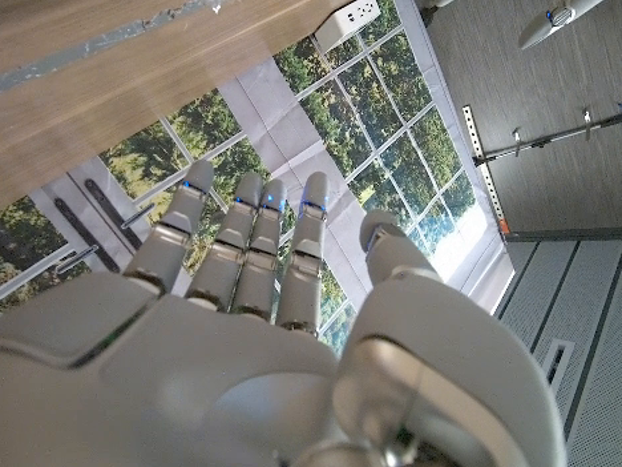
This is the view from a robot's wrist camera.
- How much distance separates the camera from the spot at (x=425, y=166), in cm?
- 82.5 cm
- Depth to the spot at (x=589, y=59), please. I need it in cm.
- 141.8 cm
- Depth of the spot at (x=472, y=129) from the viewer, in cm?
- 188.4 cm
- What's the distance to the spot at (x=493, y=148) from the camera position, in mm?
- 1873 mm
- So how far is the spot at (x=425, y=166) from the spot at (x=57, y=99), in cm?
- 78.5 cm
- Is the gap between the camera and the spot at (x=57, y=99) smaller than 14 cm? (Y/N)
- N
